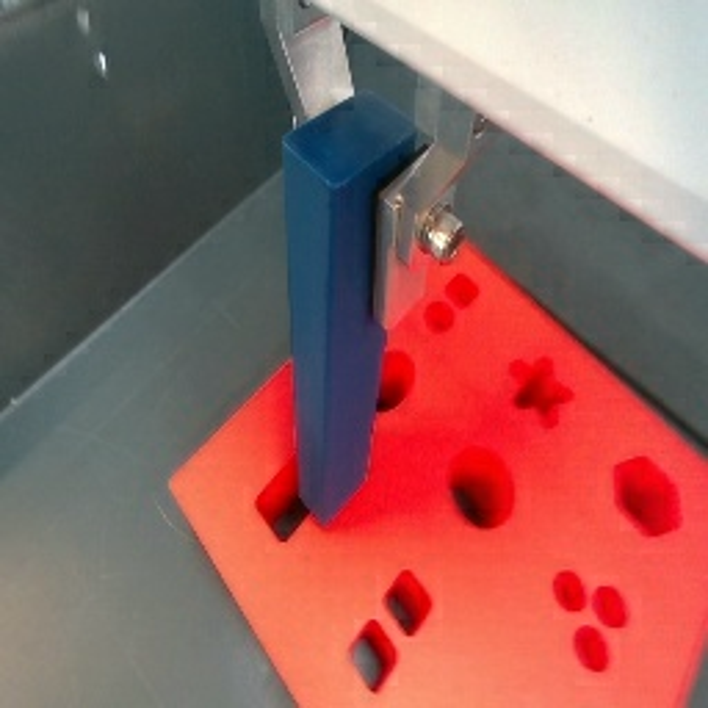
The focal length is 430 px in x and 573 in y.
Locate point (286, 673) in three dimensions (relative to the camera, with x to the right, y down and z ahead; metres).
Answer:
(-0.027, 0.108, 0.193)

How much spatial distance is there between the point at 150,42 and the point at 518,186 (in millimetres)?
285

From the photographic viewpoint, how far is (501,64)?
72 millimetres

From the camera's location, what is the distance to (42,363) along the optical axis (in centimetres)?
29.9

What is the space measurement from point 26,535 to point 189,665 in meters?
0.118

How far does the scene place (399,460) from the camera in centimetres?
24.0

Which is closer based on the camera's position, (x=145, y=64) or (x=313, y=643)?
(x=313, y=643)

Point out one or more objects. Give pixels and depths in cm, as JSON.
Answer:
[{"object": "bar", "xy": [338, 336], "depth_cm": 14.2}]

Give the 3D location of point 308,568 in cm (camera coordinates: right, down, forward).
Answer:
(-1.9, 7.9, 21.3)

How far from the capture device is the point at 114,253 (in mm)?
313

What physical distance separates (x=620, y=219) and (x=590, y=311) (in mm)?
54

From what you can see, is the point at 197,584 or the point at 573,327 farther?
the point at 573,327

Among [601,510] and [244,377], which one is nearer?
[601,510]

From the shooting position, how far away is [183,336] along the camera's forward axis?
0.323m

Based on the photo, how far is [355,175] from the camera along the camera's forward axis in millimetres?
109

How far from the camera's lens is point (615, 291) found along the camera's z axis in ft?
1.069

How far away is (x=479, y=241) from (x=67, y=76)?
0.310 m

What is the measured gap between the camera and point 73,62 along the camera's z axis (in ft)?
0.853
